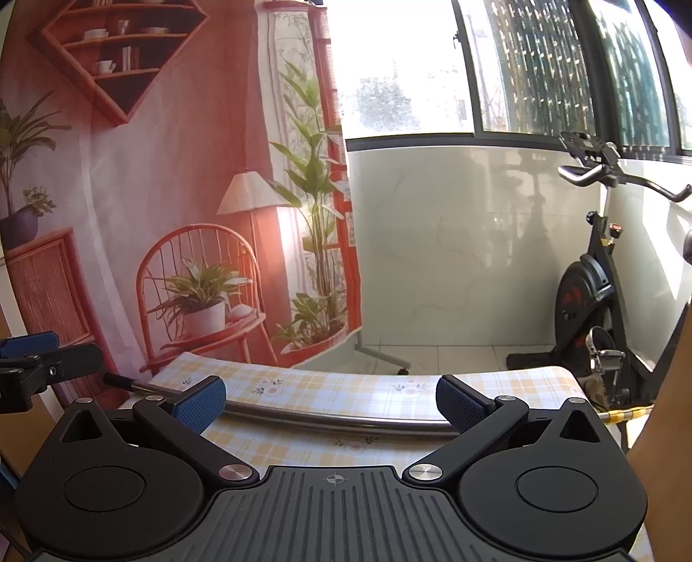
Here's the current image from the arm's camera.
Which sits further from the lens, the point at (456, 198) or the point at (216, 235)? The point at (456, 198)
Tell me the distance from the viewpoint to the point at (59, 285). About 0.59 metres
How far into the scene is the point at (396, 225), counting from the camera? About 1.41 metres
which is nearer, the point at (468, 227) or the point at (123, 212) The point at (123, 212)
